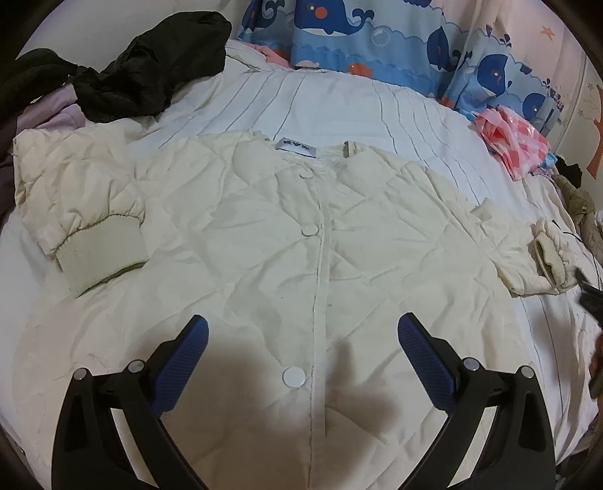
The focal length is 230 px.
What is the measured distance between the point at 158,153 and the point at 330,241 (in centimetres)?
30.1

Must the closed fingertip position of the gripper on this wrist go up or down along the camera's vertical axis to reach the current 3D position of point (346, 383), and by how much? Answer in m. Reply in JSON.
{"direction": "down", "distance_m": 0.059}

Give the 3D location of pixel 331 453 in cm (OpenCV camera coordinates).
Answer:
(1.9, 12.8, 10.8)

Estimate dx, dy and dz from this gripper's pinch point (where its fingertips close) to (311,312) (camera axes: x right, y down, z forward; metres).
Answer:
(0.008, 0.011, 0.047)

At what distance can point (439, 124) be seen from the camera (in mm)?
540

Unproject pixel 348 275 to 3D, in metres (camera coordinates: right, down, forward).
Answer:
(0.043, 0.019, 0.212)

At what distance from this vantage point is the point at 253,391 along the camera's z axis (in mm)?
133

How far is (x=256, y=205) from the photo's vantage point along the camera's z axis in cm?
25.1

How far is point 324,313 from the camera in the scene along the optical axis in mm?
180

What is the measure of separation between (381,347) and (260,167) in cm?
25.5

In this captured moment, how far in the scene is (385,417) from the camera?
0.433 ft

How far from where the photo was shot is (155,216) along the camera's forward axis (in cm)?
22.7

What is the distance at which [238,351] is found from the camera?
0.149 meters

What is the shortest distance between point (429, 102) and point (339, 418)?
905 millimetres

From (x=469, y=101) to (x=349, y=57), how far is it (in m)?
0.512

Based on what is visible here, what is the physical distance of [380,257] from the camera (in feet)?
0.758

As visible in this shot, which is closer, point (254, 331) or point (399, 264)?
point (254, 331)

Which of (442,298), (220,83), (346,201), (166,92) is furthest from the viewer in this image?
(220,83)

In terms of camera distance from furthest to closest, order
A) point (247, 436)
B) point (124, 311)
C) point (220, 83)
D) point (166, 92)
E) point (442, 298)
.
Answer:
point (220, 83) > point (166, 92) > point (442, 298) > point (124, 311) > point (247, 436)

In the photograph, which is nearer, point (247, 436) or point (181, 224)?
point (247, 436)

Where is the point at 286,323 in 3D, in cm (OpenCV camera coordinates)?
(-1.1, 5.2, 16.8)

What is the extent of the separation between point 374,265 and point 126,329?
9.31 inches

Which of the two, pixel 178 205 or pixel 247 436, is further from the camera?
pixel 178 205

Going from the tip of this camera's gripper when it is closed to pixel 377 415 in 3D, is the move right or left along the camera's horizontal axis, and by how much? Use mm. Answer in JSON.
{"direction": "right", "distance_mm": 55}

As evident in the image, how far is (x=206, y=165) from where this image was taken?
0.285m

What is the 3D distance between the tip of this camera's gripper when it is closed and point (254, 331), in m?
0.050

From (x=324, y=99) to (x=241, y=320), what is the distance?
0.595m
